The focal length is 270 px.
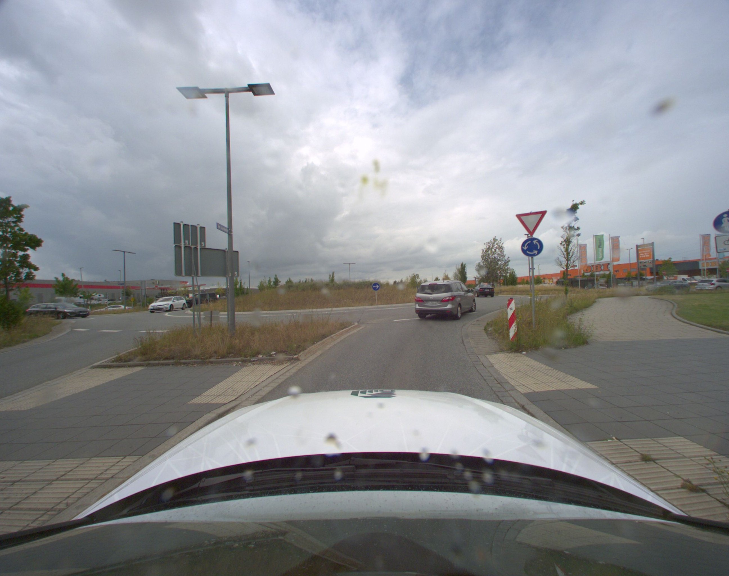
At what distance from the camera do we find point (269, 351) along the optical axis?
5933 millimetres

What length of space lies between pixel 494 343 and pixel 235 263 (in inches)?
325

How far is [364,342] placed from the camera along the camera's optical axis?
7370 mm

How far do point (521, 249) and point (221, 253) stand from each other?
9552 mm

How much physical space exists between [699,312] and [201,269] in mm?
15825

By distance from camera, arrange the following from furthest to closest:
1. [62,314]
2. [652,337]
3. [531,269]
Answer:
1. [531,269]
2. [62,314]
3. [652,337]

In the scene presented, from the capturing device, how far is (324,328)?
342 inches

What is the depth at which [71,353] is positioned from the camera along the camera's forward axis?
25.2 feet

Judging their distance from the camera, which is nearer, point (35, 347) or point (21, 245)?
point (35, 347)

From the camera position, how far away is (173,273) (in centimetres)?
767

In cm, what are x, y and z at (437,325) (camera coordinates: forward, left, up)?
(970, -241, -138)

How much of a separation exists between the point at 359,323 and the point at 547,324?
6313mm

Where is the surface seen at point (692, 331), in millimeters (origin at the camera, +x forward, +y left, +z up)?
(6619, -7822, -1077)

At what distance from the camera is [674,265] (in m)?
50.9

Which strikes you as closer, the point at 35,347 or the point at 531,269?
the point at 35,347

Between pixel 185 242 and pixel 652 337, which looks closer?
pixel 652 337

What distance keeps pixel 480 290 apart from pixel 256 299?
2125 centimetres

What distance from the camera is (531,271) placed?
31.9 meters

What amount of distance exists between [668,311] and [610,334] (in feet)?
18.9

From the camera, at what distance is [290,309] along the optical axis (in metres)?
18.1

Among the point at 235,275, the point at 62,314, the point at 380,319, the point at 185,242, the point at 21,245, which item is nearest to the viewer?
the point at 185,242

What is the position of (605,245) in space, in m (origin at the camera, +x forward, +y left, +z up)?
(45.77, -39.55, 6.69)

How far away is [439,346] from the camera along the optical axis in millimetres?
6827
